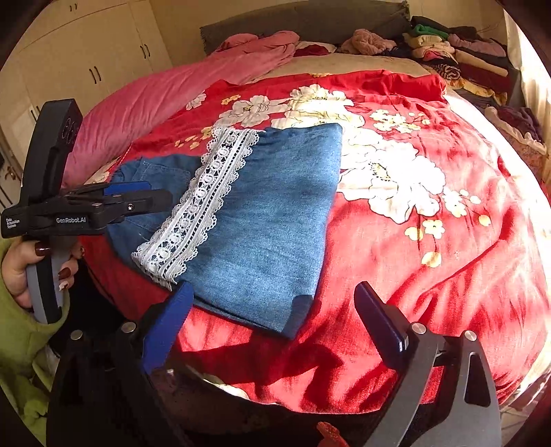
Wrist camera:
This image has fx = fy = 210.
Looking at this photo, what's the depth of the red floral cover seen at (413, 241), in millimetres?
Somewhere near 150 mm.

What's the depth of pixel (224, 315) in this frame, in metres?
Roughly 0.150 m.

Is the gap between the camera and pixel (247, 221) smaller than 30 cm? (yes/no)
Yes.

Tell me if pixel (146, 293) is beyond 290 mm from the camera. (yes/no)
No.

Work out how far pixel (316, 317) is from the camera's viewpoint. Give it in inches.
Pixel (316, 317) sits about 5.3 in away.

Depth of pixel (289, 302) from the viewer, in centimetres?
The depth is 14.2 cm.

